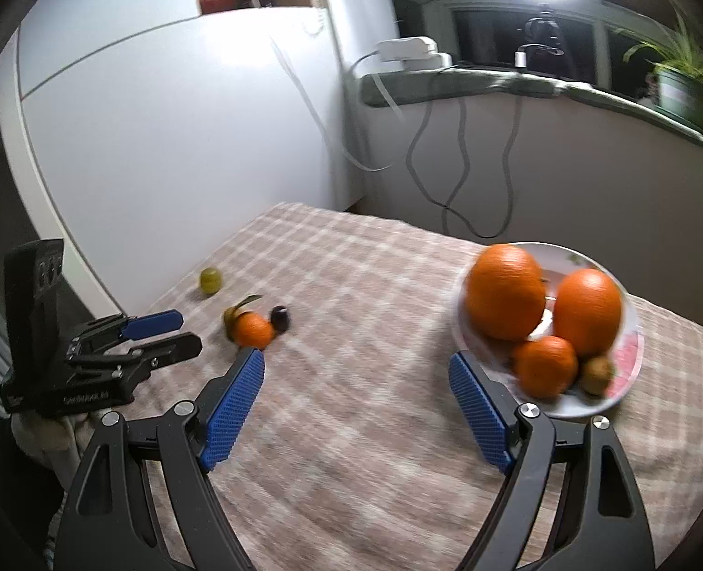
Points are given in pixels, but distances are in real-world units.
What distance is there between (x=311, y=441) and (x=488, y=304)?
15.6cm

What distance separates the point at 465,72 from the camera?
0.375 meters

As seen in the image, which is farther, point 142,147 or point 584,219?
point 584,219

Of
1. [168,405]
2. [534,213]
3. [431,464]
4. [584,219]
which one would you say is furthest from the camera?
[534,213]

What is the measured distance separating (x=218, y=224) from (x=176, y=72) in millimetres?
277

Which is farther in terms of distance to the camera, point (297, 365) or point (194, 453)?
point (297, 365)

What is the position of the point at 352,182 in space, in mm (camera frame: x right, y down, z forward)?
(1, -262, 682)

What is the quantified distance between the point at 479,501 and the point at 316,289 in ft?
0.823

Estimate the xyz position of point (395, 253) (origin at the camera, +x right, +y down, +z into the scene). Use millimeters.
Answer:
(50, -36, 319)

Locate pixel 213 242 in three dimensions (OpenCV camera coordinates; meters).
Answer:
(-0.237, -0.072, 0.436)

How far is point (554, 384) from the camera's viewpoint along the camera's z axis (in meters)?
0.129

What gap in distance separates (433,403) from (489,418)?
12.2 cm

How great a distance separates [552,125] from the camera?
0.336m

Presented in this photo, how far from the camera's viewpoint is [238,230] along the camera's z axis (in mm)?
470

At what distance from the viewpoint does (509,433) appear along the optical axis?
0.064 metres

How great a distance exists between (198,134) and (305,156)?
24.3cm

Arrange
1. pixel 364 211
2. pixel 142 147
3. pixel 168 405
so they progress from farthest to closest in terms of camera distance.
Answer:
pixel 364 211 > pixel 142 147 > pixel 168 405

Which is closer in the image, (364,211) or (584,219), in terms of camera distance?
(584,219)

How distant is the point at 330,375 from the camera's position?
22.1 cm

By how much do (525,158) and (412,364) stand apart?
45.2 centimetres

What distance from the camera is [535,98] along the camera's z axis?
0.323 meters

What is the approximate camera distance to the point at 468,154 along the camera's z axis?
1.544 ft

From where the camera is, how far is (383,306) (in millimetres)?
266
